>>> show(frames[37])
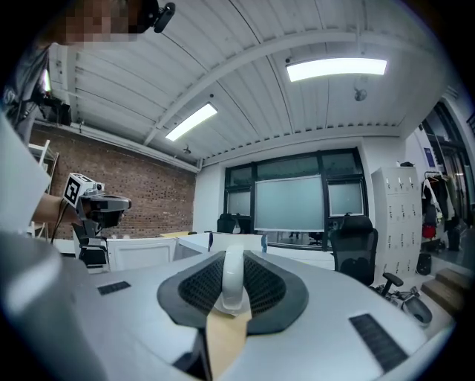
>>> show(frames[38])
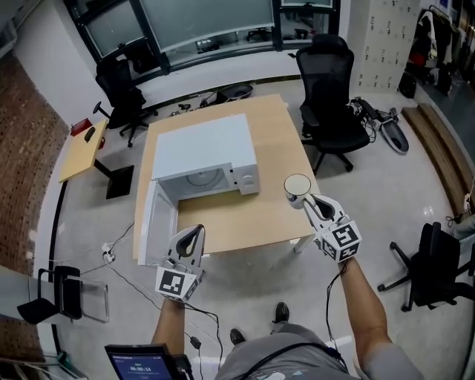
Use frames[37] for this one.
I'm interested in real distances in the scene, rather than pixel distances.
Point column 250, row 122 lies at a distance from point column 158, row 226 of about 11.2 ft.
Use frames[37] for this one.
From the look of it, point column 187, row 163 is 10.4 ft from the camera.
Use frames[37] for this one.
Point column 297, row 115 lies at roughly 5.6 ft from the camera.
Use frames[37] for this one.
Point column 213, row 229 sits 10.4 ft from the camera.
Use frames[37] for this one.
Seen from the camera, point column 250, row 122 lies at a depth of 6.6 ft.
